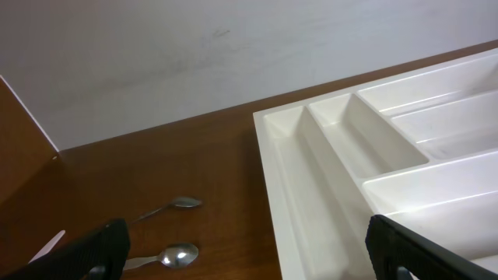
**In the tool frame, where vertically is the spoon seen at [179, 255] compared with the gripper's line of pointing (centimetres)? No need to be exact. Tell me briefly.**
Jog 17 cm down.

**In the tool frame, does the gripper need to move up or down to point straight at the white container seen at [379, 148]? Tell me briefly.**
Shift down.

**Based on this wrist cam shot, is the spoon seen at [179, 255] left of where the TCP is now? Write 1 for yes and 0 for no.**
1

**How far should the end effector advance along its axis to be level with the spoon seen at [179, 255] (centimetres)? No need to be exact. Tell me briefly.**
Approx. 12 cm.

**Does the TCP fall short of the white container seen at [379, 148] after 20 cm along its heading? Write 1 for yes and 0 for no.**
1

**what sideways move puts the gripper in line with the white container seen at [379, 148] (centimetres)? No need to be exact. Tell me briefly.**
My estimate is 18 cm right.

